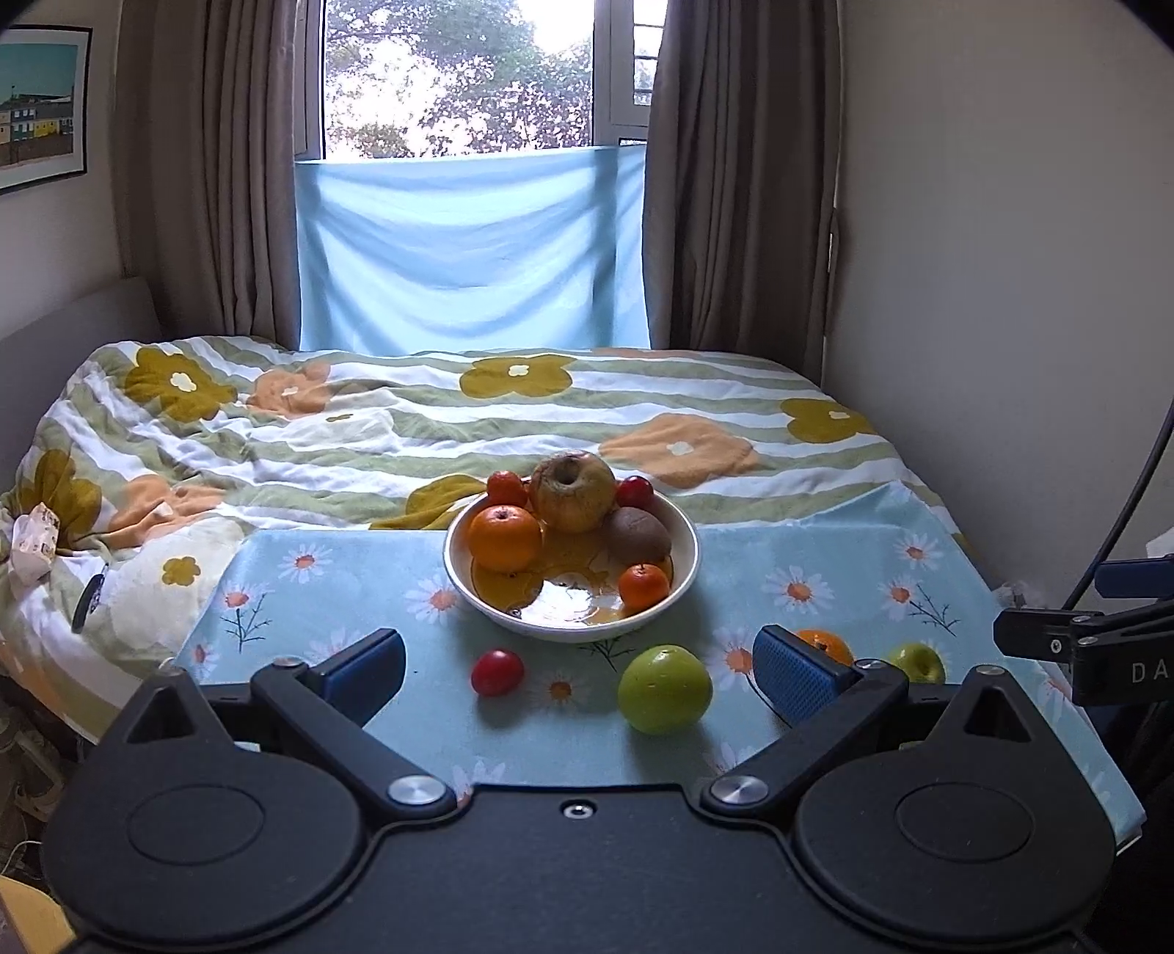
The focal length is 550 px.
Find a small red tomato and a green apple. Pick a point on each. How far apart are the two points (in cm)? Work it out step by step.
Small red tomato: pixel (499, 671), depth ≈ 32.9 cm
Green apple: pixel (666, 687), depth ≈ 29.3 cm
Difference across the image ≈ 9.9 cm
Depth difference = 32.9 - 29.3 = 3.6 cm
Distance = √(difference across the image² + depth difference²) = √(9.9² + 3.6²) = 10.5 cm
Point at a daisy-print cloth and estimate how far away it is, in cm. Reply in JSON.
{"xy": [874, 571], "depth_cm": 43.4}
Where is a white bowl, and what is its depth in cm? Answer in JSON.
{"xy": [687, 558], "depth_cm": 41.6}
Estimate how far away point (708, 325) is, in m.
1.52
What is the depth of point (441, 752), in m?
0.30
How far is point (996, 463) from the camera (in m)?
0.82
